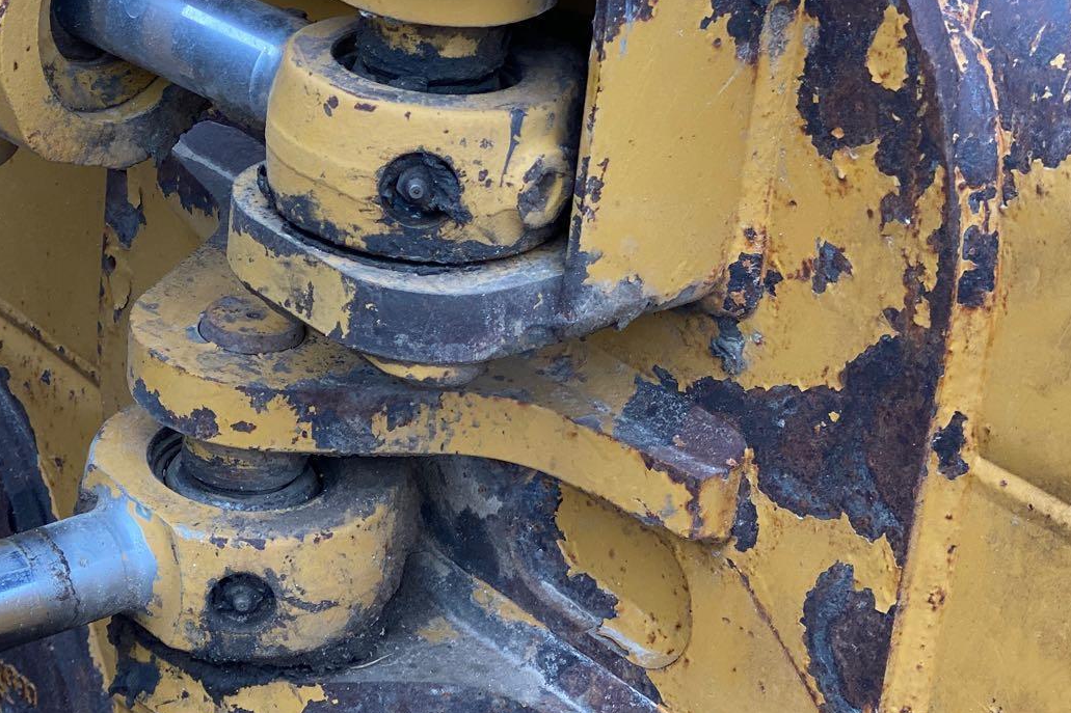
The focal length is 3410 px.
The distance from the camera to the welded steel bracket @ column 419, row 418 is 1.49 m.
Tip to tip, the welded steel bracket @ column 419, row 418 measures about 0.27 m.
